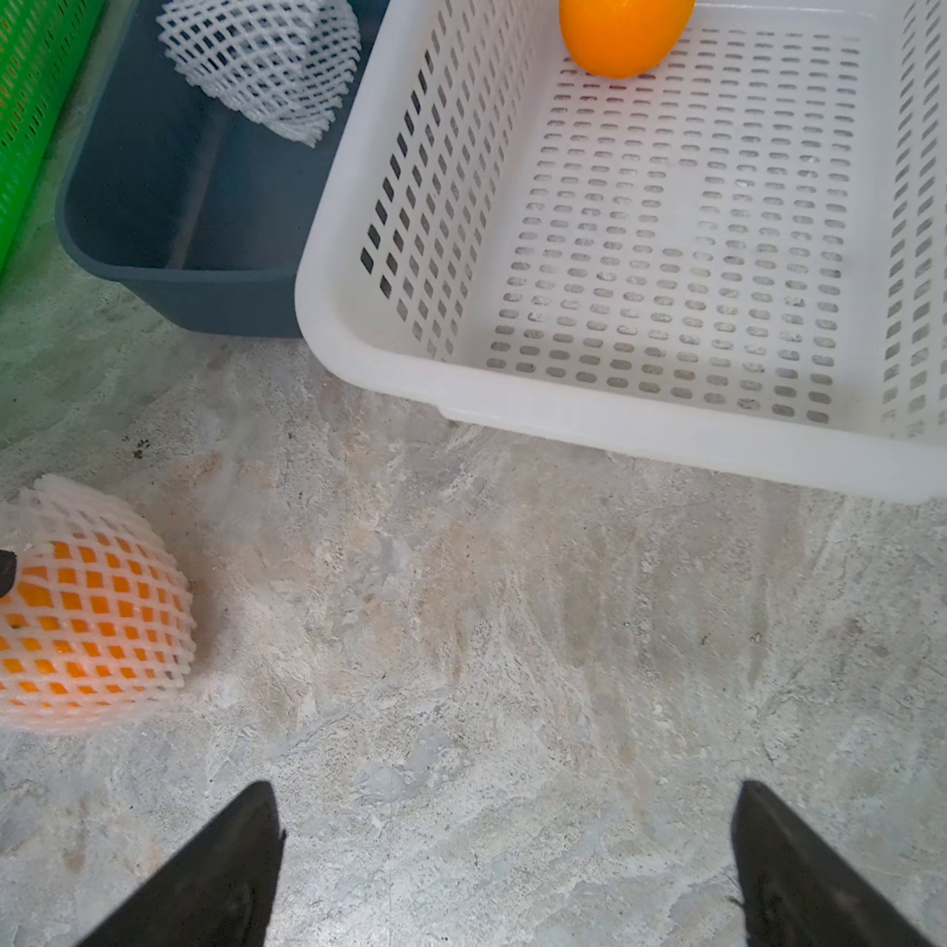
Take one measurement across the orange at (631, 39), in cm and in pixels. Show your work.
True size ≈ 6.4 cm
Edge pixels: (564, 39), (678, 39)
Size in pixels = 678 − 564 = 114 px
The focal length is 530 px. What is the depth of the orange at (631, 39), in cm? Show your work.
Depth = focal length × true size ÷ size in pixels = 530 × 6.4 ÷ 114 = 29.8 cm
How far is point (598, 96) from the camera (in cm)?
32.0
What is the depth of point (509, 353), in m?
0.281
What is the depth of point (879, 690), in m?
0.227
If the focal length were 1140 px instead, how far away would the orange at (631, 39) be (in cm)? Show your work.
Depth = focal length × true size ÷ size in pixels = 1140 × 6.4 ÷ 114 = 64.0 cm
